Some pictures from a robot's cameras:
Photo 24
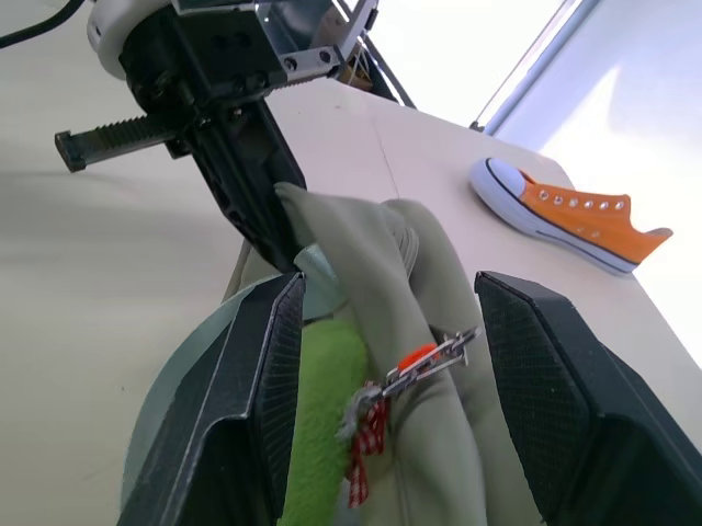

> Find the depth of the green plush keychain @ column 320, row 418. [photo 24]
roughly 12.3cm
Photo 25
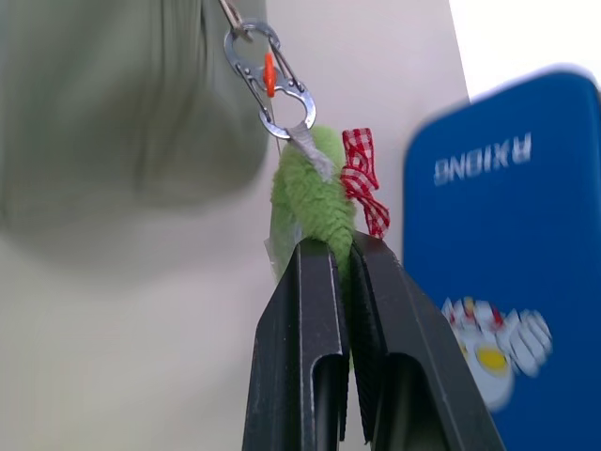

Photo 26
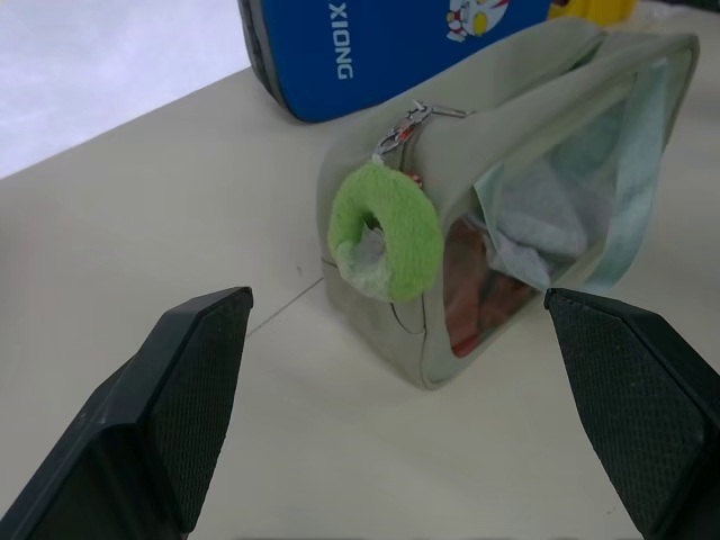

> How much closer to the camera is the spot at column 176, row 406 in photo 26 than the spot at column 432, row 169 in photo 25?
32.1cm
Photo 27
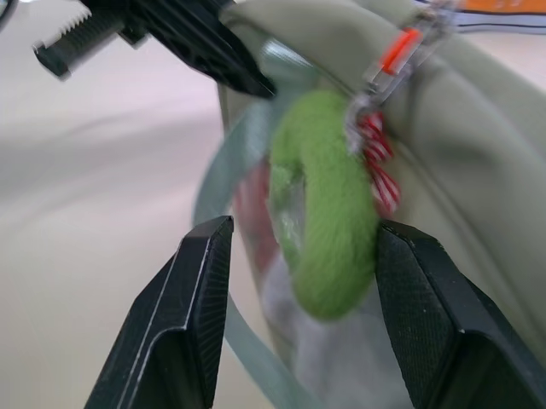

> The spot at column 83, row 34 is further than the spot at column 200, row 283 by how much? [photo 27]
roughly 8.4cm
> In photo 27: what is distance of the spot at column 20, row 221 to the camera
roughly 22.6cm
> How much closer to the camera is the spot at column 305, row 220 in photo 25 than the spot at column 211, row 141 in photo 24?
7.6cm
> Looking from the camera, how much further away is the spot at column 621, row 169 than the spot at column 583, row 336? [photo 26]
roughly 18.3cm
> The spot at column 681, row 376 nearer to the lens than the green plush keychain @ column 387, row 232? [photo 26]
yep
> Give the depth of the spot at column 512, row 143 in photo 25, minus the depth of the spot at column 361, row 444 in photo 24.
20.4cm
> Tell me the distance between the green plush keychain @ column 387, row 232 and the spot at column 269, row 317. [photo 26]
roughly 17.3cm
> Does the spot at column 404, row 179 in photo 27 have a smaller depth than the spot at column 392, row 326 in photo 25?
nope
